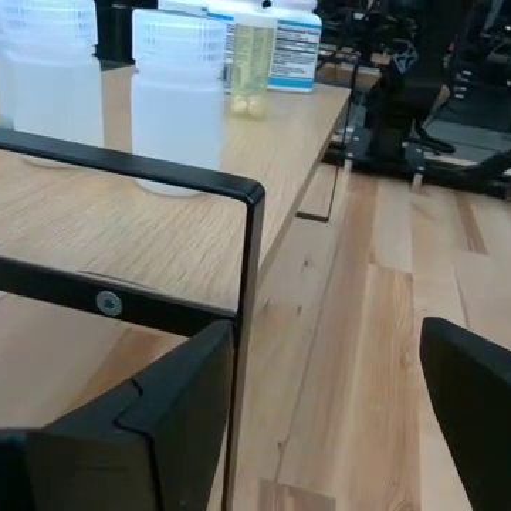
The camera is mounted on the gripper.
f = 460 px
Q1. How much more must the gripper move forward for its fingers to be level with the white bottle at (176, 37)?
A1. About 6.5 cm.

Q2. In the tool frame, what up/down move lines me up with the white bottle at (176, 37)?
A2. It's 7.2 cm up.

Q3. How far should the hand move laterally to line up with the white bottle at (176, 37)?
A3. Looks like 4.5 cm to the left.

